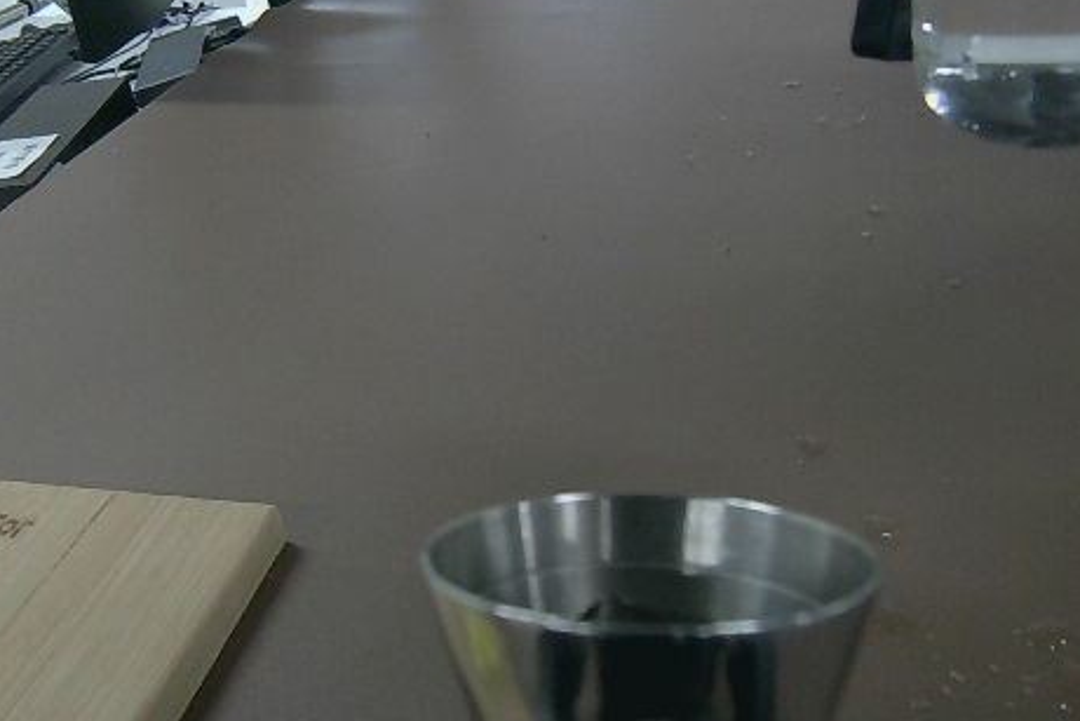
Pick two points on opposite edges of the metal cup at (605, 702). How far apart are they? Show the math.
True size ≈ 3.5 cm
Opposite edges: (470, 702), (834, 702)
Size in pixels = 834 − 470 = 364 px
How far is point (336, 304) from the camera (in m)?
0.52
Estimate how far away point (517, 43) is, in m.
0.83
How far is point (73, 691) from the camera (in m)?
0.32
